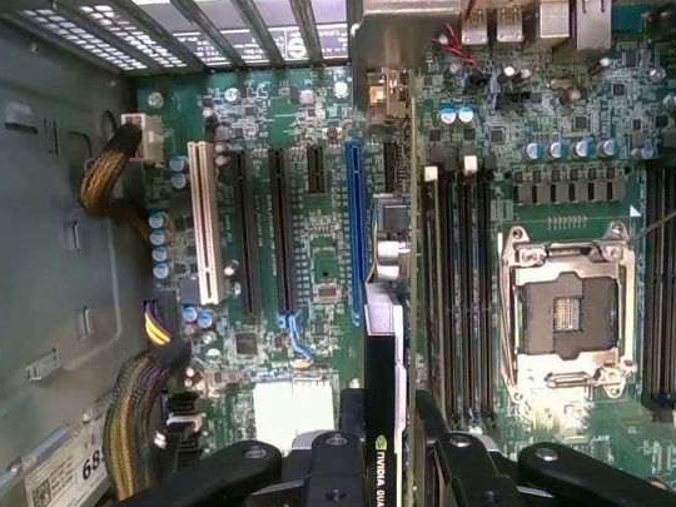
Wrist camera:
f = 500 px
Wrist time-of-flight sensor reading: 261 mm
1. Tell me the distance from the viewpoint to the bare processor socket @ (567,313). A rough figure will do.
Approx. 11 inches.
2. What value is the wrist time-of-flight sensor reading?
The wrist time-of-flight sensor reads 261 mm.
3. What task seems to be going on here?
The gripper seems to be fitting a graphics card into a computer or taking it out.
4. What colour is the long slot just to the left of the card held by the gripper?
Blue.
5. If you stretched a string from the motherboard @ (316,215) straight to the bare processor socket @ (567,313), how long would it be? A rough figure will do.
Approx. 6 inches.
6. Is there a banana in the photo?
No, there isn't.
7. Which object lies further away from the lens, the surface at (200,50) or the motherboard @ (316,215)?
The motherboard @ (316,215).
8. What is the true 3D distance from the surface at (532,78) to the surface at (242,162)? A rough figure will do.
Approx. 6 inches.
